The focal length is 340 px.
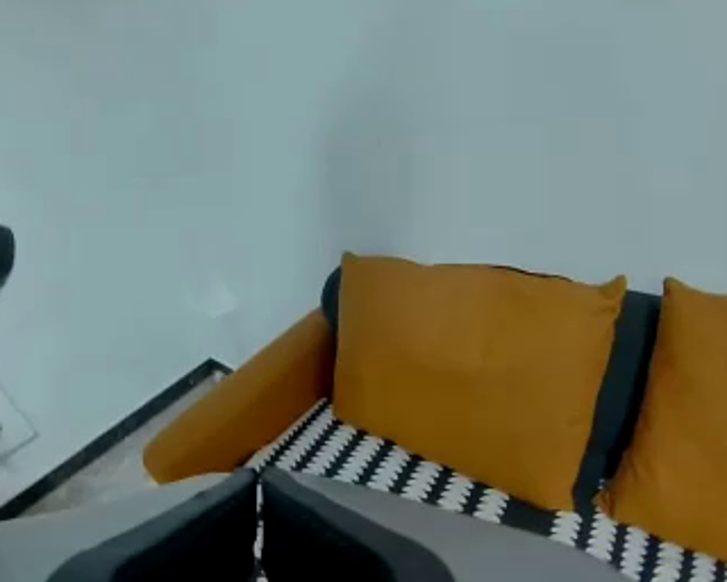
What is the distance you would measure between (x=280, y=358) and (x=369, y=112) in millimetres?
585

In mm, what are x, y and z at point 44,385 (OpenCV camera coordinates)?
(-1201, 373, 914)

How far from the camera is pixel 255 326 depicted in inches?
51.10

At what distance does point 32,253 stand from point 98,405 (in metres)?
0.722

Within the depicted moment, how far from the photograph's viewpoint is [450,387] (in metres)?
0.625

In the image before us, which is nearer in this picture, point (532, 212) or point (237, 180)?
point (532, 212)

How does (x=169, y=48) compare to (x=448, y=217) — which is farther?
(x=169, y=48)

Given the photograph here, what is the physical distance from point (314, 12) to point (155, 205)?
3.230 feet

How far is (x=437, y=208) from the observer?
2.419 feet

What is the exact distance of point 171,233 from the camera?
1295 mm

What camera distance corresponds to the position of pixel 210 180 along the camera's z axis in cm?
102.3

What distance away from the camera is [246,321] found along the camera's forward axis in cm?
133.7

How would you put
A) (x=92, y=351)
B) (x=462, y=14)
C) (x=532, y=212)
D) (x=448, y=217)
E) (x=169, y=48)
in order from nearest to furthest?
(x=462, y=14), (x=532, y=212), (x=448, y=217), (x=169, y=48), (x=92, y=351)

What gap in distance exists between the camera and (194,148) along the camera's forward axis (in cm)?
99.8

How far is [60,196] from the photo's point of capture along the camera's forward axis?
2.874 feet

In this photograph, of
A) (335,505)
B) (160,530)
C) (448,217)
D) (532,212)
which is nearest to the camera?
(160,530)

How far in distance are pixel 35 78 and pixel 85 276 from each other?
0.761 meters

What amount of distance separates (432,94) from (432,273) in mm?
346

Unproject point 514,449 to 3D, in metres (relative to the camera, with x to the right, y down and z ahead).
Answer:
(0.271, 0.263, 0.572)

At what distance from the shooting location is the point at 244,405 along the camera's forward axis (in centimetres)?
68.8

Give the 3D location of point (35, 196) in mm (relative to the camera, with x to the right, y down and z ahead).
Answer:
(-1086, -349, 799)

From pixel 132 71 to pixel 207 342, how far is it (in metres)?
1.245

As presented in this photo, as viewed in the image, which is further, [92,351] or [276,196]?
[92,351]
